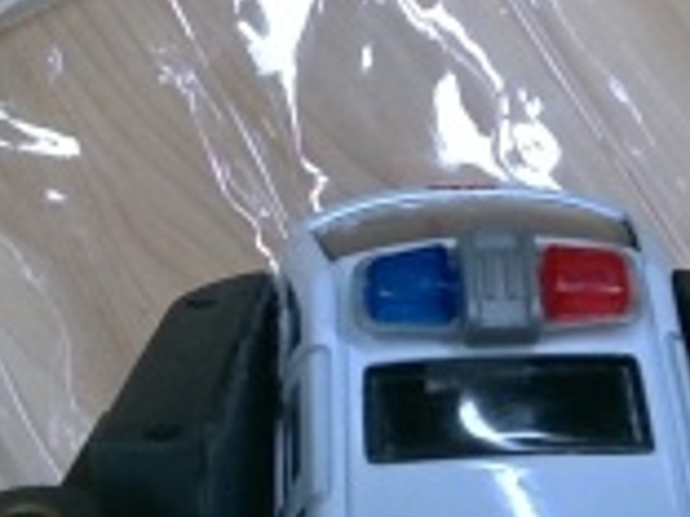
Operator: Work out how far the surface at (502, 430) is from the camera's viewpoint. Roughly is fine. Answer in a sentence.
Robot: From the lens, the surface at (502, 430) is about 8 centimeters away.
Operator: what is distance between the surface at (502, 430) and the surface at (210, 59)
Roughly is fine. Answer in a sentence.
Robot: Going straight from the surface at (502, 430) to the surface at (210, 59) covers 22 centimeters.
Operator: Can you tell how far the surface at (506, 103) is from the camera? Roughly is fine. Answer in a sentence.
Robot: Along the camera's viewing axis, the surface at (506, 103) is 29 centimeters out.
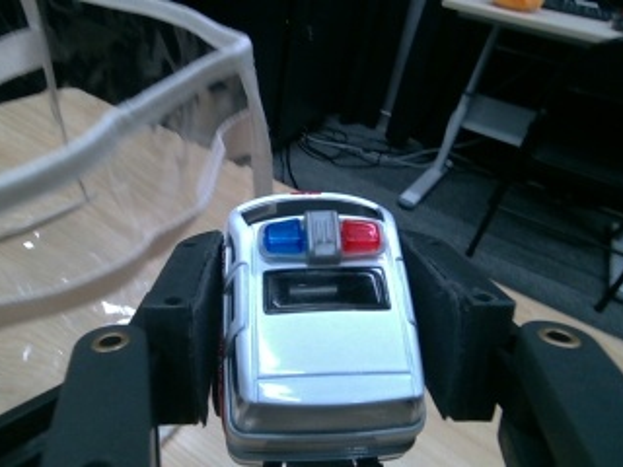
Operator: Work out how far the surface at (555, 35) is from the camera's viewpoint. Roughly is fine. Answer in a sentence.
Robot: From the lens, the surface at (555, 35) is about 120 centimeters away.
Operator: what is distance between the surface at (600, 203) and the surface at (551, 34)
Roughly is fine. Answer in a sentence.
Robot: Going straight from the surface at (600, 203) to the surface at (551, 34) covers 95 centimeters.
Operator: Can you tell how far the surface at (320, 287) is from the camera? Roughly is fine. Answer in a sentence.
Robot: Along the camera's viewing axis, the surface at (320, 287) is 8 centimeters out.
